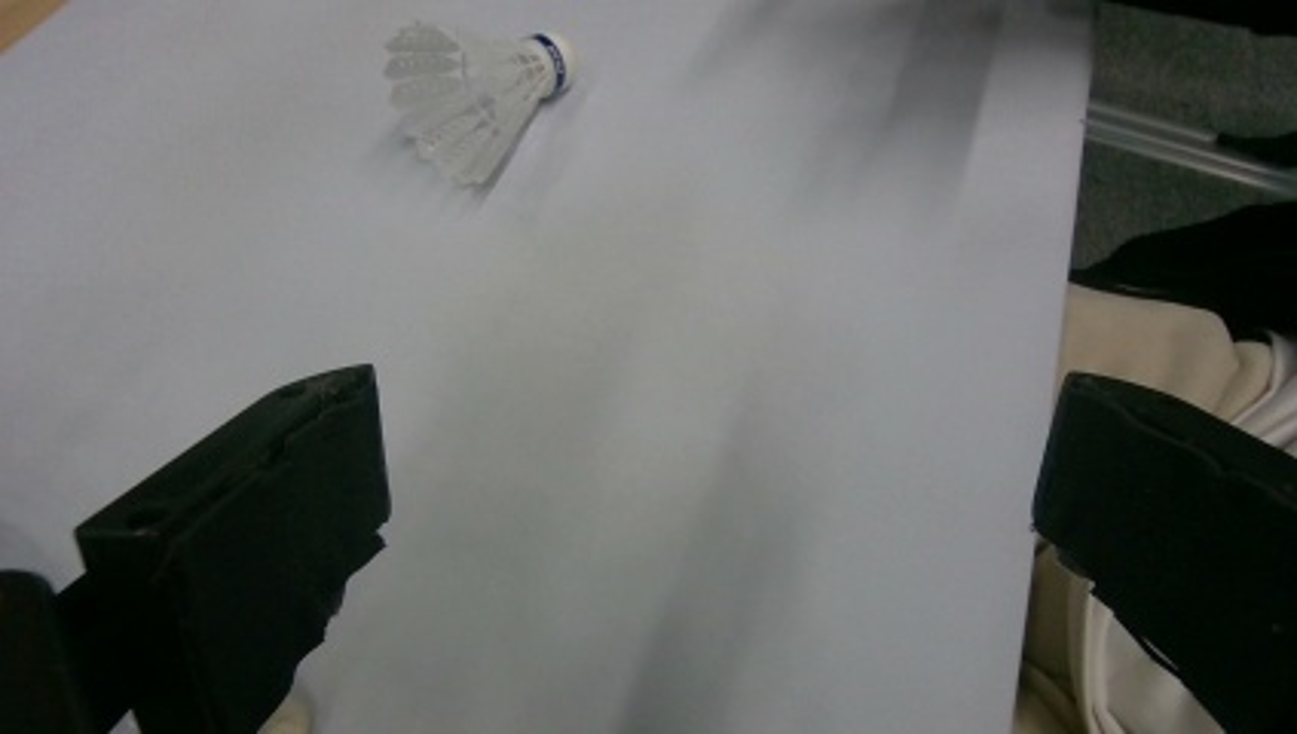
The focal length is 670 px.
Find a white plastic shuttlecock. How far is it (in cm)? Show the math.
Position in the image: (469, 84)
Opposite edges: (468, 185), (481, 42)
Apparent size = √((481 - 468)² + (185 - 42)²) = 144 px
Actual size ≈ 5.7 cm
Distance from the camera = focal length × actual size / apparent size = 670 × 5.7 / 144 = 26.5 cm
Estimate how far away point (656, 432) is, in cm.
23.2
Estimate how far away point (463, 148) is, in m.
0.293
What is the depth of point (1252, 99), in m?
1.197
